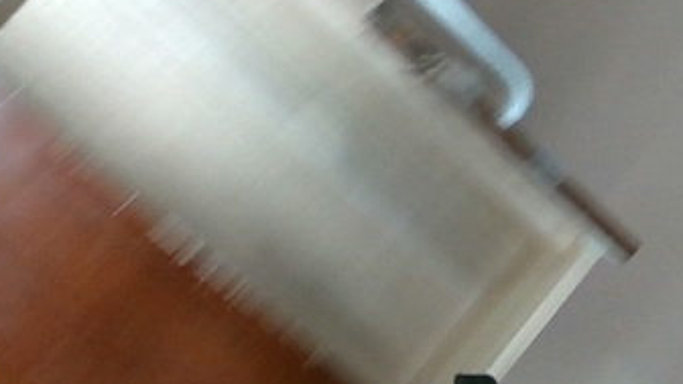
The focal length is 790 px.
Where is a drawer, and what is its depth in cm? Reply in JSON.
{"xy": [192, 31], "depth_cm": 40.9}
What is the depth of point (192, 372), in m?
0.329
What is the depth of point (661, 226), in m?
0.605
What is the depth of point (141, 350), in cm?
32.5
